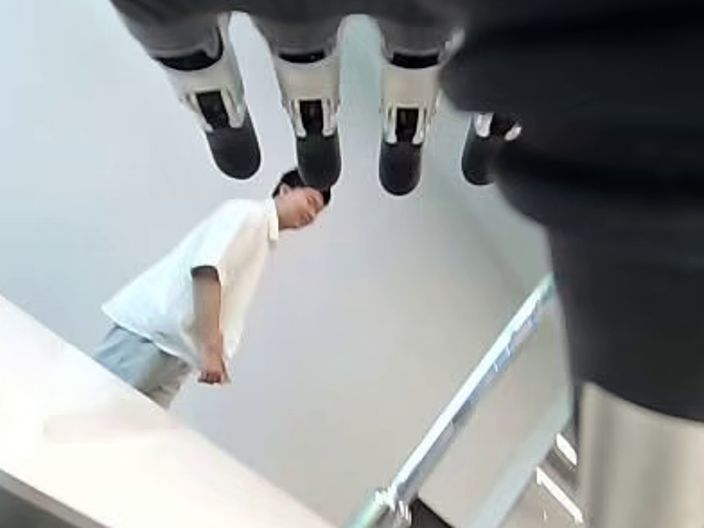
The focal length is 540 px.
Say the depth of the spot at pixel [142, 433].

869mm.

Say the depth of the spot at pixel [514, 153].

69mm.

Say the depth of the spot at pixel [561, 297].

71mm.

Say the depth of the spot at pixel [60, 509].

482mm.

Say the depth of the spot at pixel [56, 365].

871mm.

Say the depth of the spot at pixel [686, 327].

60mm.

